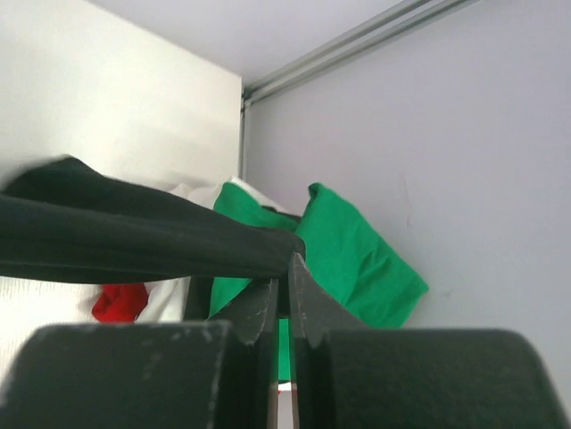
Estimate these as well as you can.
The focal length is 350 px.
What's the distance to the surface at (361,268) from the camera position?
42.1 centimetres
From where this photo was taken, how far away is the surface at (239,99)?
64.6 centimetres
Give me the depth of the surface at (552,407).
2.9 centimetres
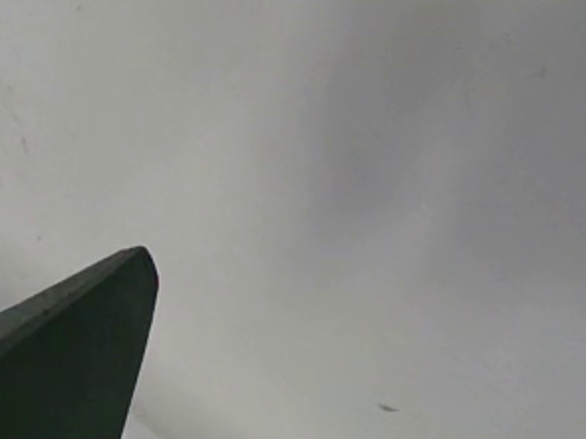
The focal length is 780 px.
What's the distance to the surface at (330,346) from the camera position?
27.3 centimetres
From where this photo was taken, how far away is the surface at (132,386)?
14.5 centimetres
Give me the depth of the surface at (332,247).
25.3 centimetres
